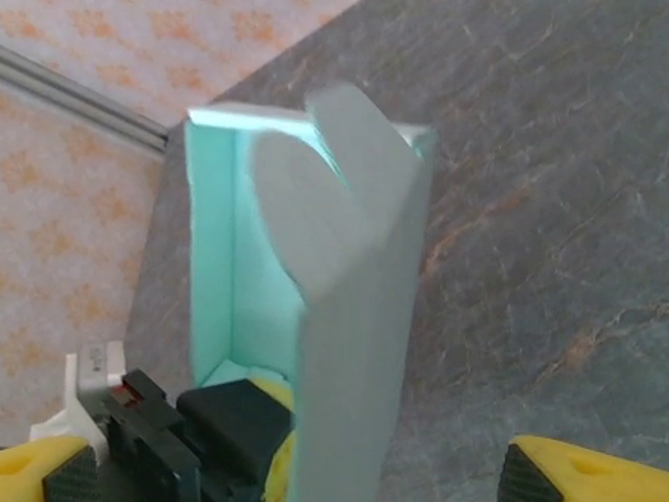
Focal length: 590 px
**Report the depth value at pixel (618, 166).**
31.9 centimeters

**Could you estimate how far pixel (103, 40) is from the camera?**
66.8 centimeters

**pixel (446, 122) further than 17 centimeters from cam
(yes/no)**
yes

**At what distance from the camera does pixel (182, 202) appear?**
69.5 centimeters

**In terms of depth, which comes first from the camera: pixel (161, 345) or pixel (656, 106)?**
pixel (656, 106)

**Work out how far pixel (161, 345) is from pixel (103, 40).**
35.9 centimeters

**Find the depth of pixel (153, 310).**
66.3 centimeters

